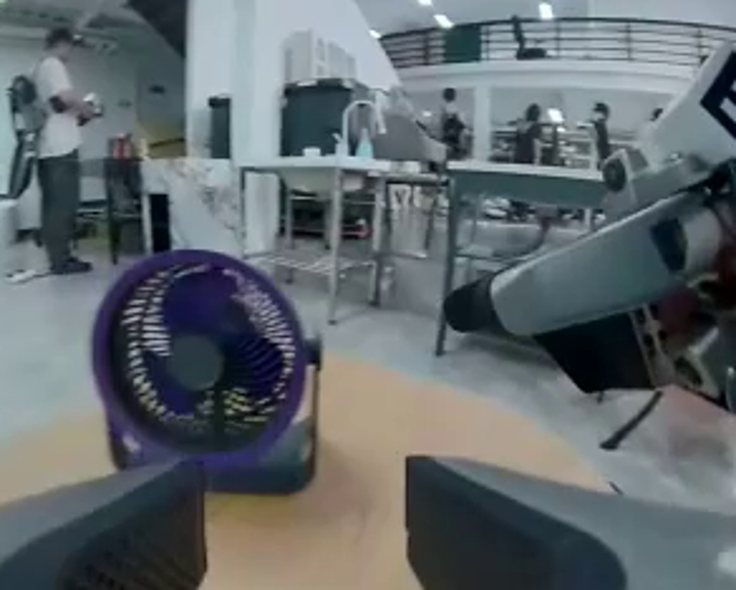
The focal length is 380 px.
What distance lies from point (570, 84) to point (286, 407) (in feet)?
23.005

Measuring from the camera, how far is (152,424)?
23.7 cm

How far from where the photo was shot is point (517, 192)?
1.308 m

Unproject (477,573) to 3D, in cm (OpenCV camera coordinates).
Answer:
(2.7, 6.3, 7.6)

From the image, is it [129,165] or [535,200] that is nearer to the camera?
[535,200]

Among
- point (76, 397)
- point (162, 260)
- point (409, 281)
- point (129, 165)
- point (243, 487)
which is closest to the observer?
point (162, 260)

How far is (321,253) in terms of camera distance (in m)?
2.228

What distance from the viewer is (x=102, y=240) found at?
10.911 feet

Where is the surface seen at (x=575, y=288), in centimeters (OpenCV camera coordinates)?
(7.8, -0.2, 13.8)

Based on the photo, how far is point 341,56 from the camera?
3.658 m

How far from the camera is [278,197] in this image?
242.7 centimetres

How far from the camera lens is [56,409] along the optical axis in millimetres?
901

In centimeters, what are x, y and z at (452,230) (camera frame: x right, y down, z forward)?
(33.5, -24.9, 148.7)

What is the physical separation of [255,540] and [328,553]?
5.2 centimetres

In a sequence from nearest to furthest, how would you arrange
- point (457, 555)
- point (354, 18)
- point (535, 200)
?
1. point (457, 555)
2. point (535, 200)
3. point (354, 18)

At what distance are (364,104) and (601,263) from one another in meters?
2.075

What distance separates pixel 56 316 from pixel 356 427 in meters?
1.919

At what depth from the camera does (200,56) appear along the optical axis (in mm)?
2524

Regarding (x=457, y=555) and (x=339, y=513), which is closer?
(x=457, y=555)

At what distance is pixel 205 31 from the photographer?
2.484 meters

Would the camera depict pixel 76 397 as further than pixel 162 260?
Yes

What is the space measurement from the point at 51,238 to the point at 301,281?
6.036ft

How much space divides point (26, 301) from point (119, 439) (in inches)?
87.90
